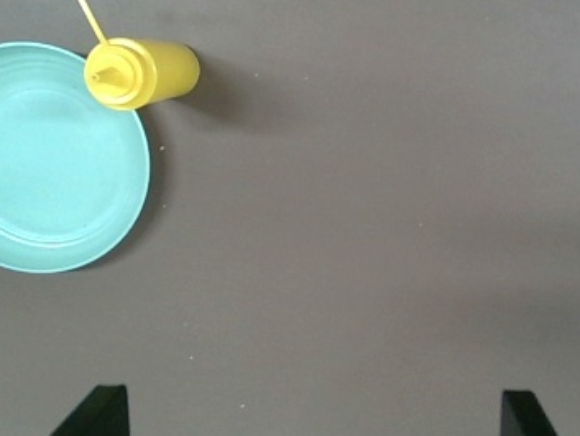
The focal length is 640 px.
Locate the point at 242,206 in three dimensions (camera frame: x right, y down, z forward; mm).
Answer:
(-41, -11, 581)

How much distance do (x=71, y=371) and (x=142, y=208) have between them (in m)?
0.185

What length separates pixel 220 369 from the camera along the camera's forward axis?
24.49 inches

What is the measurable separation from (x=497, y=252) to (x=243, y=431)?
297 mm

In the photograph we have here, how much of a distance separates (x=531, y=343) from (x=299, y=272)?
0.227 m

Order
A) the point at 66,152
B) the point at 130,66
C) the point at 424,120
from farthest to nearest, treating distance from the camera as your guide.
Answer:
the point at 66,152 → the point at 424,120 → the point at 130,66

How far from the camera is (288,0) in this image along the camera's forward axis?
1.751 ft

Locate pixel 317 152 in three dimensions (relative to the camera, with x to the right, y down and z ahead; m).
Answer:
(0.025, -0.058, 0.560)

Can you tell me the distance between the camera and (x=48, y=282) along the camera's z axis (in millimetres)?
619

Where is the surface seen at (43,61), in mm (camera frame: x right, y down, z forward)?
(-208, -134, 556)

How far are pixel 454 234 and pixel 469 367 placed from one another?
0.131 m

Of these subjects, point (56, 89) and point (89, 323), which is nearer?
point (56, 89)

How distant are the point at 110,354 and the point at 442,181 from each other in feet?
1.148

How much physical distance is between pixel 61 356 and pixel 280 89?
0.327 meters

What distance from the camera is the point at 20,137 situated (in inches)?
22.89

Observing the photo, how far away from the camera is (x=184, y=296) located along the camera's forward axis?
0.608 m

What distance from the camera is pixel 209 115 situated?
0.565m

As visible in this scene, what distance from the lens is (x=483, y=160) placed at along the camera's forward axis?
54.6cm

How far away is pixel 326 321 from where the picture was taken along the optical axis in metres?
0.599

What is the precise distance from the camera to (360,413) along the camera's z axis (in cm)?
61.9

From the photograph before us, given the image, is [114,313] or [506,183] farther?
[114,313]

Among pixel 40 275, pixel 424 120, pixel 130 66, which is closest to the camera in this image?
pixel 130 66

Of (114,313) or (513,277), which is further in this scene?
(114,313)
